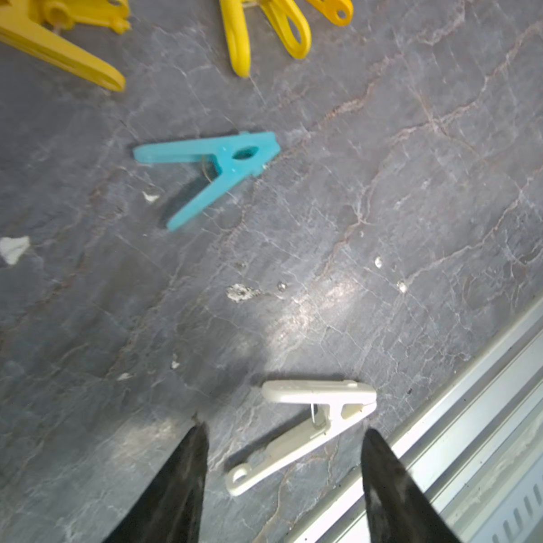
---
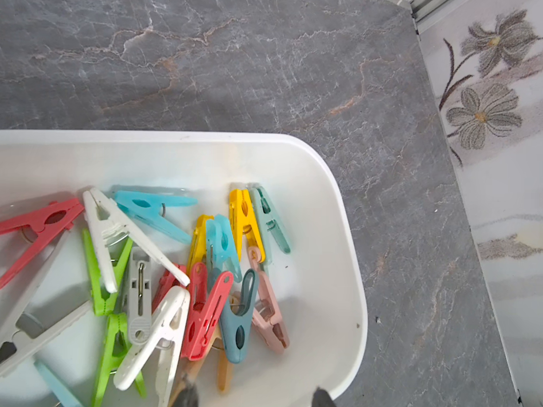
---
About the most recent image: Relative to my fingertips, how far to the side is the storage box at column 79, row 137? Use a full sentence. The left/right gap between the gripper fingers and the storage box at column 79, row 137 measures 8 cm left.
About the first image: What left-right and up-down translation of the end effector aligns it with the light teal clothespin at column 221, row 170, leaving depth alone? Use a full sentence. Aiming the tool tip at the light teal clothespin at column 221, row 170 without moving forward requires 2 cm left and 7 cm up.
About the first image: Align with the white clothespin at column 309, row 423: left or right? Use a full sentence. Horizontally, the white clothespin at column 309, row 423 is offset from the gripper to the right.
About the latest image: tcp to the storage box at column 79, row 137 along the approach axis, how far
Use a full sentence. Measured along the approach axis, the fingertips are short of the storage box at column 79, row 137 by 8 cm.
